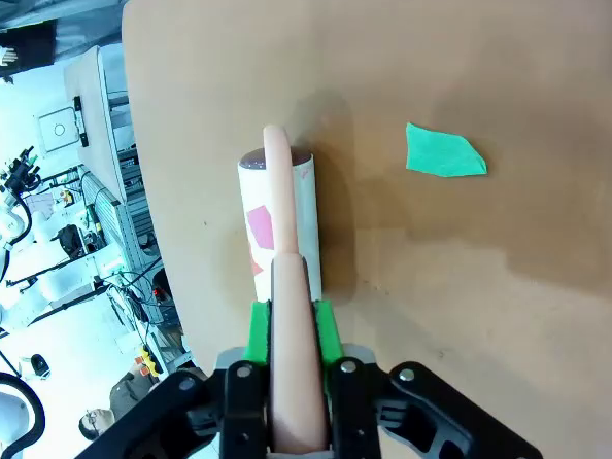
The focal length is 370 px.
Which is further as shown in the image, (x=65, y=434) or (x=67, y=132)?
(x=65, y=434)

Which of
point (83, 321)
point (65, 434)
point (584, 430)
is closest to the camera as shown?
point (584, 430)

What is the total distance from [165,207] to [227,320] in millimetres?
162

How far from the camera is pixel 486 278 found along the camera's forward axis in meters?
0.154

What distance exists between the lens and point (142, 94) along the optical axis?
1.300ft

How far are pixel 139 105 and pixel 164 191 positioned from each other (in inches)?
4.52

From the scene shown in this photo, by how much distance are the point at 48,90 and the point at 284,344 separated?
2782 millimetres

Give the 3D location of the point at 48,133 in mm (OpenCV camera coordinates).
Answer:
(-1206, -461, 1421)

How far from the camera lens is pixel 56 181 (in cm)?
243.3

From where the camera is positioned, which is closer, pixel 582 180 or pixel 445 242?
pixel 582 180

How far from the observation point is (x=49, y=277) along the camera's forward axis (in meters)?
1.239

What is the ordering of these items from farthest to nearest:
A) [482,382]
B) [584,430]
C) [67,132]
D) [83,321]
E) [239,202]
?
[83,321] > [67,132] > [239,202] > [482,382] > [584,430]

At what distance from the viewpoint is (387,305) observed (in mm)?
209

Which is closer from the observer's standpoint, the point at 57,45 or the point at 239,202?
the point at 239,202

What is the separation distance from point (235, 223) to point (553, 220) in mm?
250

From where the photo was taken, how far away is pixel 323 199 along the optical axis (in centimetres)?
22.2

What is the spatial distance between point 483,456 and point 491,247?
98 mm

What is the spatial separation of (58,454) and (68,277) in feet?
7.763

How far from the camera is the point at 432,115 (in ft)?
0.491

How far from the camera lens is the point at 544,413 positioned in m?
0.143

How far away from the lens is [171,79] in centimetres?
32.5

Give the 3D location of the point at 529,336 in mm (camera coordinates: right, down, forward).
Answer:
(101, 48, 143)

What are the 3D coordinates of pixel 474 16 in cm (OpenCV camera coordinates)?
(6.5, -8.3, 11.8)
